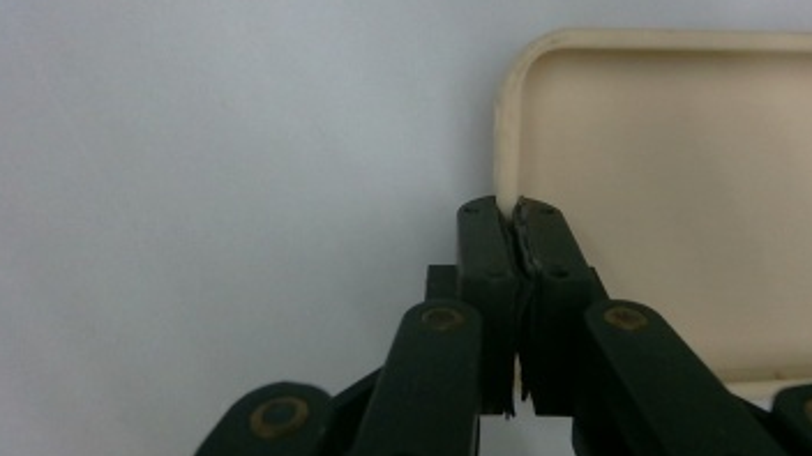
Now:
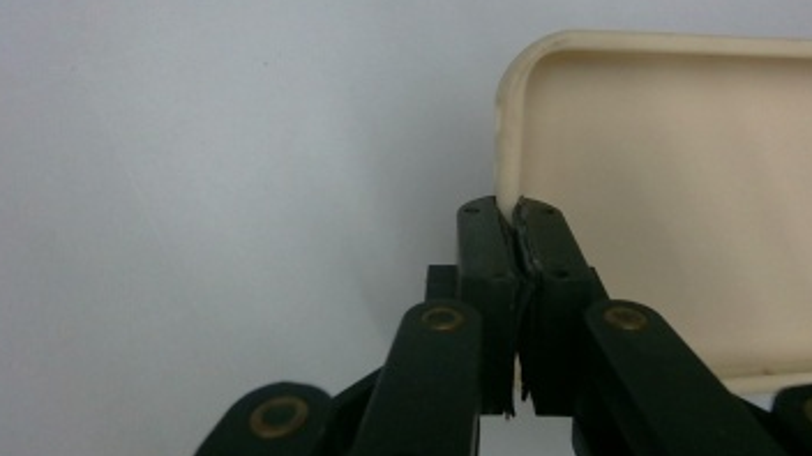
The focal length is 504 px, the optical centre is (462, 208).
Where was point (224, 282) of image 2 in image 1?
[172, 219]
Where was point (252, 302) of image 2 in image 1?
[208, 246]
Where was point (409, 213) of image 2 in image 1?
[407, 131]
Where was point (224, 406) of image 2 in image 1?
[183, 369]
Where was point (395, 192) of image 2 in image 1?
[388, 102]
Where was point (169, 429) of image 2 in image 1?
[120, 393]
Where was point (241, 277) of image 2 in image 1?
[192, 214]
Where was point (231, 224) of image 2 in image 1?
[176, 145]
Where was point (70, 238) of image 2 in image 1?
out of view
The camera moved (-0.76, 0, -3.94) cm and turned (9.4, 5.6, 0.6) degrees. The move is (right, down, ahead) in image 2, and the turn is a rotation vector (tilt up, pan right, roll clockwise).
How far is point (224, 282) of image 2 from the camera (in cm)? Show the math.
Match in image 1: (172, 219)
Lens distortion: small
Corrected for the turn = (172, 219) rotated by (-9.4, -5.6, -0.6) degrees = (97, 310)
Disparity in x = 97 - 224 = -127 px
Pixels from centre = 97 - 462 = -365 px
Depth = (focal length × move right - pixels from centre × move ahead) / disparity = (504 × (-0.76) - (-365) × (-3.94)) / (-127) = (-383.04 - 1438.1) / (-127) = -1821.14 / (-127) = 14.3 cm
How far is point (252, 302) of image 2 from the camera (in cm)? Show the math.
Match in image 1: (208, 246)
Lens distortion: small
Corrected for the turn = (208, 246) rotated by (-9.4, -5.6, -0.6) degrees = (135, 339)
Disparity in x = 135 - 252 = -117 px
Pixels from centre = 135 - 462 = -327 px
Depth = (focal length × move right - pixels from centre × move ahead) / disparity = (504 × (-0.76) - (-327) × (-3.94)) / (-117) = (-383.04 - 1288.38) / (-117) = -1671.42 / (-117) = 14.3 cm
